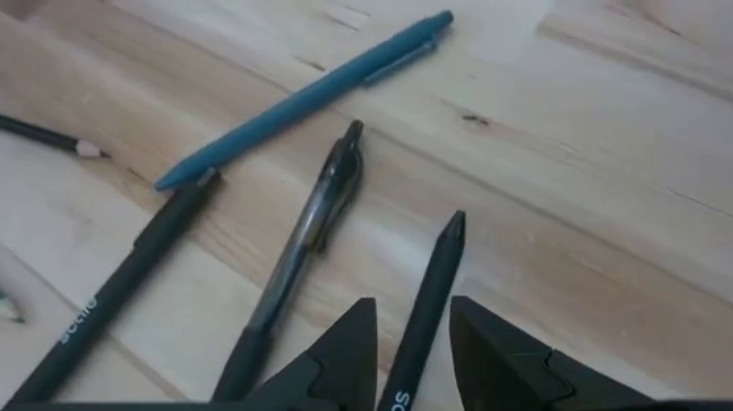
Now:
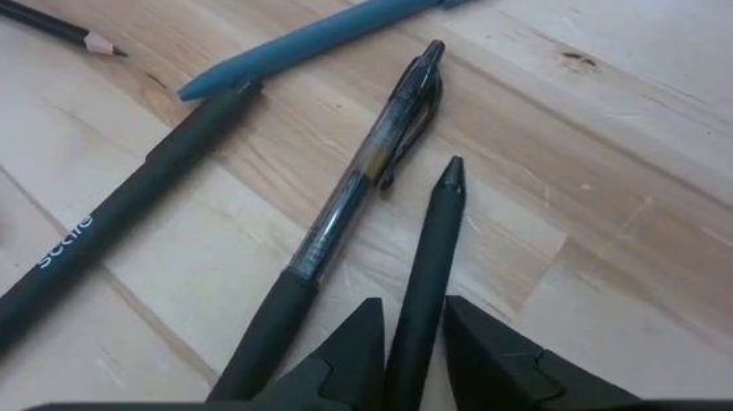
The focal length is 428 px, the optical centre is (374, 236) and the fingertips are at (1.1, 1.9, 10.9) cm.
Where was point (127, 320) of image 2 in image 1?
[132, 376]
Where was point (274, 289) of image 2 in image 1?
[240, 341]
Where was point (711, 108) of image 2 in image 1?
[581, 154]
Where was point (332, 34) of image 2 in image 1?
[276, 122]
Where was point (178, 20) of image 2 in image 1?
[151, 119]
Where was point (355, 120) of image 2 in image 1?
[296, 193]
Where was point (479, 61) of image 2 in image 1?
[394, 130]
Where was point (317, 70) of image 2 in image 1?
[264, 152]
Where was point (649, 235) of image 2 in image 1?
[532, 266]
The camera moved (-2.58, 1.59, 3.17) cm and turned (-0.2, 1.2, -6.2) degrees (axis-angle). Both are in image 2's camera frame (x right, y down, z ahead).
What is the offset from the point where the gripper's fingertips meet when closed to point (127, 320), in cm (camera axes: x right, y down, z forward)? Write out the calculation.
Same point in image 1: (132, 376)
Lens distortion: small
With the camera's turn undone = (132, 376) rotated by (0.2, -1.2, 6.2) degrees = (106, 348)
Shift in y = 348 - 320 = 28 px
Pixels from centre = 348 - 236 = 112 px
Depth = (focal length × move down - pixels from centre × move ahead) / shift = (428 × 1.59 - 112 × 3.17) / 28 = (680.52 - 355.04) / 28 = 325.48 / 28 = 11.6 cm
Right of the camera = (x - centre x) × depth / focal length = (127 - 374) × 11.6 / 428 = -6.7 cm
Down from the camera = (y - centre y) × depth / focal length = (320 - 236) × 11.6 / 428 = 2.3 cm
From the fingertips = (right, down, depth) - fingertips = (-6.7, 2.3, 11.6) - (1.1, 1.9, 10.9) = (-7.8, 0.4, 0.7) cm
Between the fingers? no
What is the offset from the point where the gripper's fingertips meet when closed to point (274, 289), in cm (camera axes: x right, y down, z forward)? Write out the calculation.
Same point in image 1: (240, 341)
Lens distortion: small
With the camera's turn undone = (240, 341) rotated by (0.2, -1.2, 6.2) degrees = (220, 324)
Shift in x = 220 - 274 = -54 px
Pixels from centre = 220 - 374 = -154 px
Depth = (focal length × move right - pixels from centre × move ahead) / shift = (428 × (-2.58) - (-154) × 3.17) / (-54) = (-1104.24 - (-488.18)) / (-54) = -616.06 / (-54) = 11.4 cm
Right of the camera = (x - centre x) × depth / focal length = (274 - 374) × 11.4 / 428 = -2.7 cm
Down from the camera = (y - centre y) × depth / focal length = (289 - 236) × 11.4 / 428 = 1.4 cm
From the fingertips = (right, down, depth) - fingertips = (-2.7, 1.4, 11.4) - (1.1, 1.9, 10.9) = (-3.8, -0.5, 0.5) cm
Between the fingers? maybe
